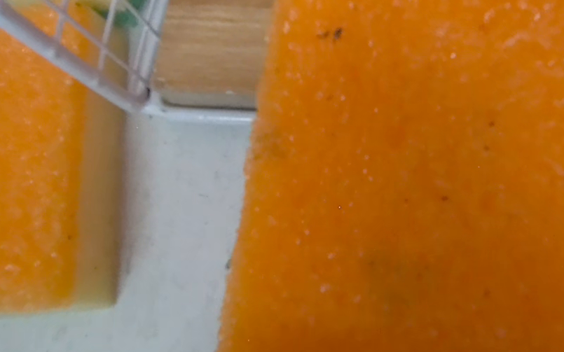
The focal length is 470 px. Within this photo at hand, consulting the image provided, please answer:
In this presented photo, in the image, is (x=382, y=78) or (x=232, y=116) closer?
(x=382, y=78)

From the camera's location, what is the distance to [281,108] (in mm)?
91

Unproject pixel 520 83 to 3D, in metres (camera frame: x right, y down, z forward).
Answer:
(0.042, -0.015, 0.075)

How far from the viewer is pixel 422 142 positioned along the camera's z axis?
8.0cm

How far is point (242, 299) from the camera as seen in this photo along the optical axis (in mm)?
92

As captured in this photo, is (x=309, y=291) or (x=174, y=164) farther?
(x=174, y=164)

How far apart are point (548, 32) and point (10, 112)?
0.120 metres

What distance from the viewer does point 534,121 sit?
0.242 ft

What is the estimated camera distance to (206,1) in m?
0.124

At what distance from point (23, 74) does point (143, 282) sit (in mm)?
55

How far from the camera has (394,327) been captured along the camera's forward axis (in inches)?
3.19

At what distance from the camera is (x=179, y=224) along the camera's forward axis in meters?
0.128

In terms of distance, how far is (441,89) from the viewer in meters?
0.080

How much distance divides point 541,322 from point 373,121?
1.72 inches

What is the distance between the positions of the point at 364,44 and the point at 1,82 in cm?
9.1

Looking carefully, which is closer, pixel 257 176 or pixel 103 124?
pixel 257 176

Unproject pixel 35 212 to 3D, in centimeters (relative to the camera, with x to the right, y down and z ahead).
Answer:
(-5.2, 0.7, 11.7)

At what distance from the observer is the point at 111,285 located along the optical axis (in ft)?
0.420

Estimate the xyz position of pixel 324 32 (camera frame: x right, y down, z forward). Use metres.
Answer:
(0.008, -0.025, 0.088)

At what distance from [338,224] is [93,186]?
67 millimetres
